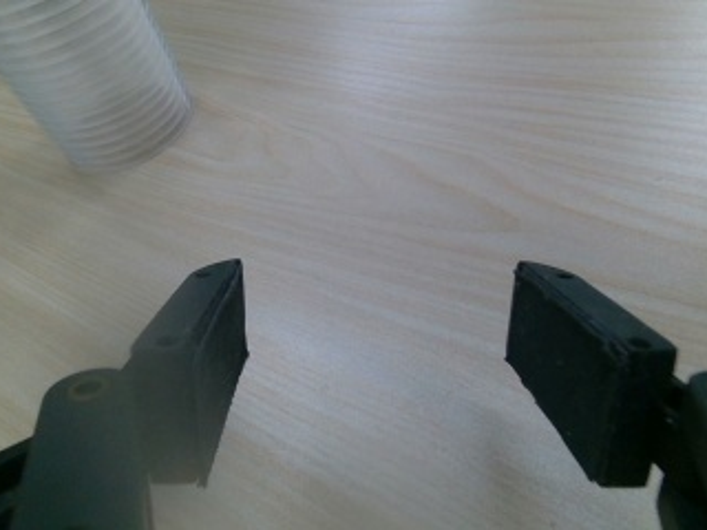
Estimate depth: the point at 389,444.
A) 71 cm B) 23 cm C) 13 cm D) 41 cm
C) 13 cm
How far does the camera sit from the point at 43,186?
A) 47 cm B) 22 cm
B) 22 cm
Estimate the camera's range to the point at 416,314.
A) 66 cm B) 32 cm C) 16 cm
C) 16 cm
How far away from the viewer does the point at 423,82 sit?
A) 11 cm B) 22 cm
B) 22 cm
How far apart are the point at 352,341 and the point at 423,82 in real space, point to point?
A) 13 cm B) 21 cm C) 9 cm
A) 13 cm
